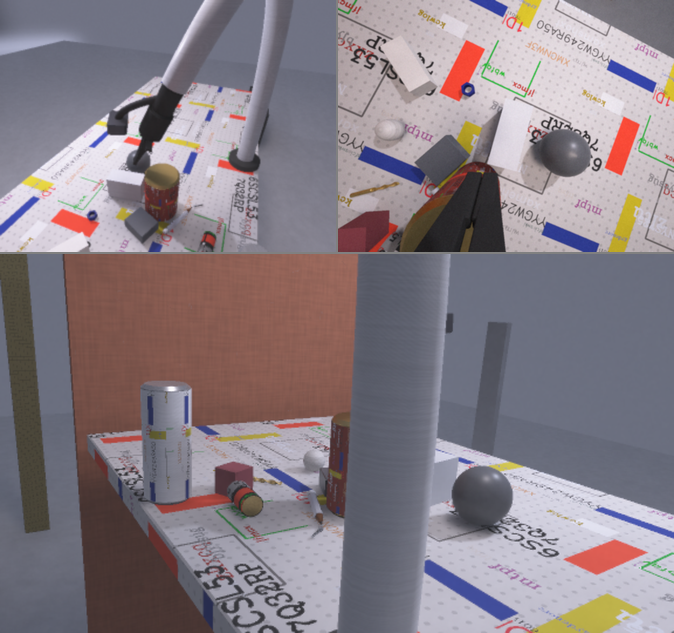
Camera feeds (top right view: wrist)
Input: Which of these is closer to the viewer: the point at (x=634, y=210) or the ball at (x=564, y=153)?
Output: It's the ball at (x=564, y=153).
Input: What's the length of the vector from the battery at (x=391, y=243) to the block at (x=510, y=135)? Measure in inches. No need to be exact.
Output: 9 inches
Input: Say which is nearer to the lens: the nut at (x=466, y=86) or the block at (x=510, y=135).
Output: That's the block.
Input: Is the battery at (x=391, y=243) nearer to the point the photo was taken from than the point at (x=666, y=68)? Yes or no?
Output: yes
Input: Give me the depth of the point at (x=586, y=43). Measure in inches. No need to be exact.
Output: That's 9 inches.
